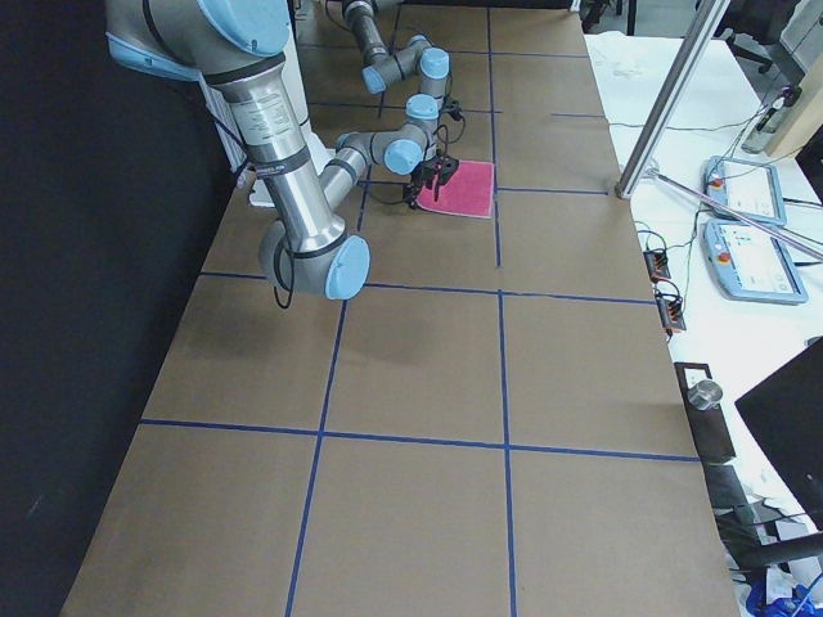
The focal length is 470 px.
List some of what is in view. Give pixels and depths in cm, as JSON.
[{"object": "black office chair", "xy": [764, 21], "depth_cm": 298.1}, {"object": "black metal plate", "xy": [710, 429], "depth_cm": 106.4}, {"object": "aluminium frame post", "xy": [706, 19], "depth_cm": 101.7}, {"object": "small metal cylinder weight", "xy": [707, 393], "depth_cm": 108.7}]
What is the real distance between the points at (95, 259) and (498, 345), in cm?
89.9
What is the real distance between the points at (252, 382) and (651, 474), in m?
0.885
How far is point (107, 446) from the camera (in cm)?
109.3
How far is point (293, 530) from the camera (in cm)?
91.3
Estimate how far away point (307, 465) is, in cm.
98.1
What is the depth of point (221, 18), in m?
0.562
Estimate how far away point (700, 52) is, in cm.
105.8
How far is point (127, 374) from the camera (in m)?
1.145
